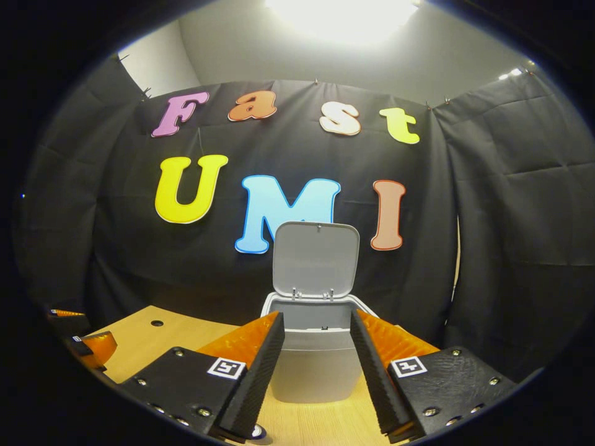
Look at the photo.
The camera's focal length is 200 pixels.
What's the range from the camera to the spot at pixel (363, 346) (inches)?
3.8
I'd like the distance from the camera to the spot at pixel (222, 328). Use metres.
0.606
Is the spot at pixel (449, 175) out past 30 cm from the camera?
yes
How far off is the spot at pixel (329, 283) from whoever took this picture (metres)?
0.420
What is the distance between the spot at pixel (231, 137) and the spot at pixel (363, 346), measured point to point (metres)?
0.807
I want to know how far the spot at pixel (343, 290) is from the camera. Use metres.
0.421
